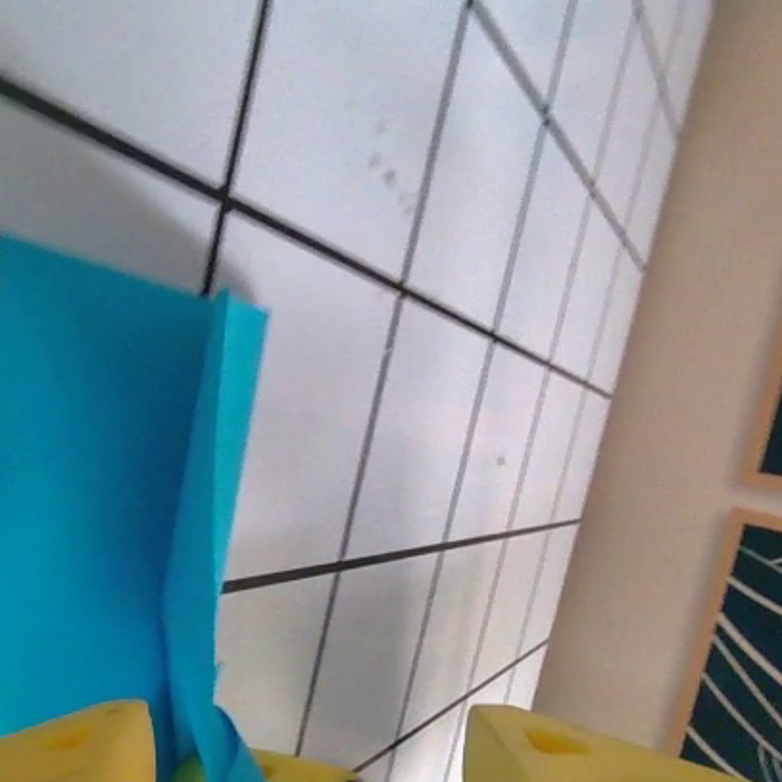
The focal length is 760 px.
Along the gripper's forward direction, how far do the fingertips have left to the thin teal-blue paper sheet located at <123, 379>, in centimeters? Around 7.6 cm
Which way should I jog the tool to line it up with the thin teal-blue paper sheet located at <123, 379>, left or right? Left
